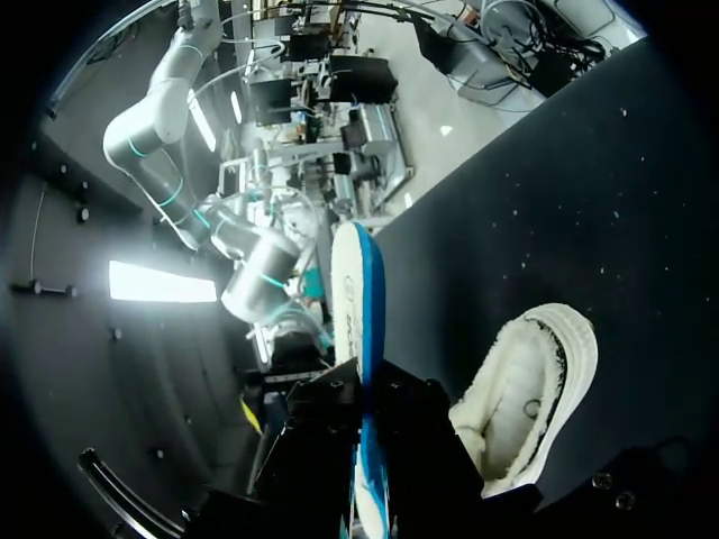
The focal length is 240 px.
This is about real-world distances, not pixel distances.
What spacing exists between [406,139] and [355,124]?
42.4cm

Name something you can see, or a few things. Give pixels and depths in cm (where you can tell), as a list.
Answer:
- insole (358, 303)
- fleece-lined shoe (528, 393): 15.0 cm

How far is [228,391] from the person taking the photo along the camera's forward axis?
353.2cm

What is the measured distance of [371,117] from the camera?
1.601 meters

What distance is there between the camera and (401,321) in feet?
1.479

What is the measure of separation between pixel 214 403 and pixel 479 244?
4.350 metres

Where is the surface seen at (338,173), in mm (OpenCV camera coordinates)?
(-266, -1013, 2193)

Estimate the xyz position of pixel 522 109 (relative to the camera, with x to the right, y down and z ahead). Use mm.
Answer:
(593, -628, 580)

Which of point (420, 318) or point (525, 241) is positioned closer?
point (525, 241)

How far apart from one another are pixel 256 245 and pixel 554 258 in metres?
0.420

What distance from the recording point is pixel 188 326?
2773 millimetres

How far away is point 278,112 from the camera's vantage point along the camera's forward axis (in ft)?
5.447

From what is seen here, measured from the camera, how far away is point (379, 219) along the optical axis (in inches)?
56.67

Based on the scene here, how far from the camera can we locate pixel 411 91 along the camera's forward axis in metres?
1.342

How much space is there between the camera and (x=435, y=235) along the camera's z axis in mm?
289

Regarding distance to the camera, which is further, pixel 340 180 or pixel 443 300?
pixel 340 180

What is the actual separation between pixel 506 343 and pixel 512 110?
0.979m

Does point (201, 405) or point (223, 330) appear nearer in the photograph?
point (201, 405)
